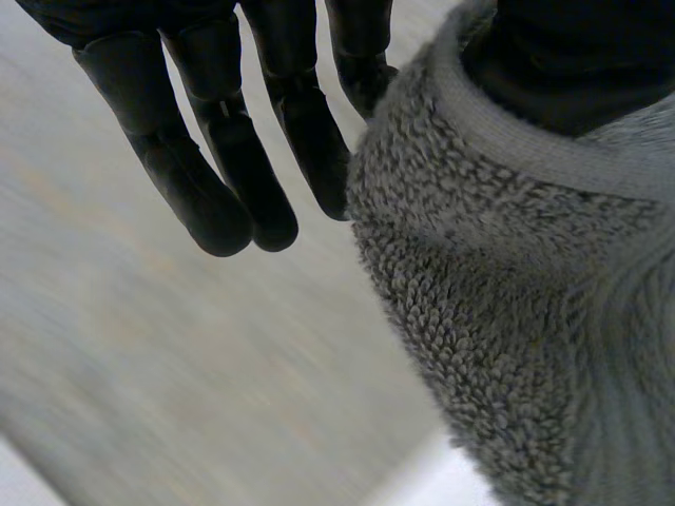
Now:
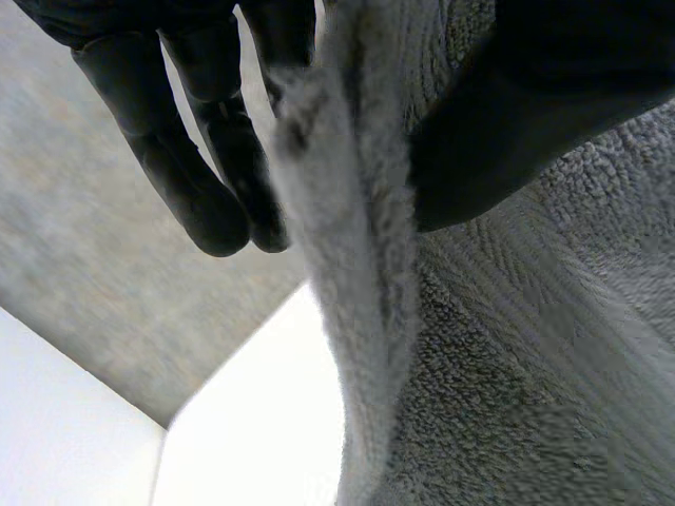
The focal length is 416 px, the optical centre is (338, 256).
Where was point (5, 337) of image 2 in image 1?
out of view
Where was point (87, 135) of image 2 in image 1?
[182, 291]
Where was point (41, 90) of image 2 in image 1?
[142, 243]
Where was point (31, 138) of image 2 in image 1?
[123, 296]
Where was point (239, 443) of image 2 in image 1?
out of view
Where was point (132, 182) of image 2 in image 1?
[225, 346]
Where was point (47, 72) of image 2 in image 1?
[151, 224]
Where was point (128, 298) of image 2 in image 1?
[206, 488]
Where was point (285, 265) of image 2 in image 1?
[398, 450]
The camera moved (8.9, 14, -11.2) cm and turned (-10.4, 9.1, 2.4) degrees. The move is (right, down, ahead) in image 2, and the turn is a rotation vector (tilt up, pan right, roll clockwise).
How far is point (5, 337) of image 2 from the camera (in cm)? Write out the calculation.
Same point in image 1: out of view, so can't triangulate
Estimated depth ≈ 54.5 cm
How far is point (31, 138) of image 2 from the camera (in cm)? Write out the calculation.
Same point in image 1: (123, 296)
Lens distortion: small
With the camera's turn undone = (123, 296) rotated by (10.4, -9.1, -2.4) degrees = (32, 232)
Parallax in y = 232 - 138 = 94 px
Pixels from centre = 232 - 256 = -24 px
Depth = (focal length × move down - pixels from centre × move ahead) / parallax = (416 × 14 - (-24) × (-11.2)) / 94 = (5824 - 268.8) / 94 = 5555.2 / 94 = 59.1 cm
